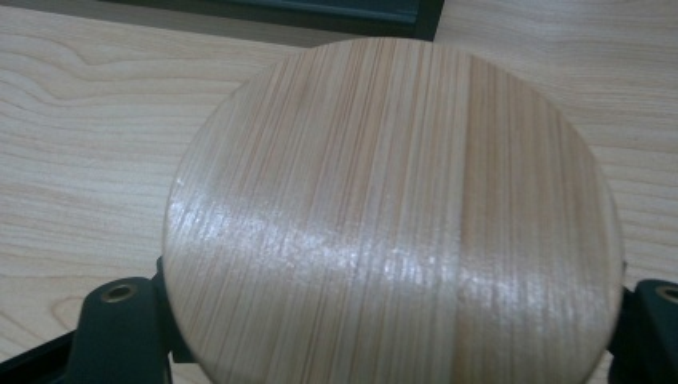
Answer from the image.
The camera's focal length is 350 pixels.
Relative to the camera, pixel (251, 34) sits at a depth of 190 millimeters.
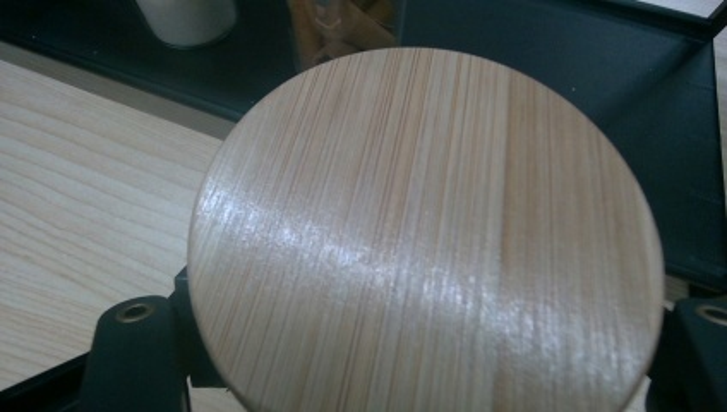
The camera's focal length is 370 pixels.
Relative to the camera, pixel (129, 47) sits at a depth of 233 millimeters.
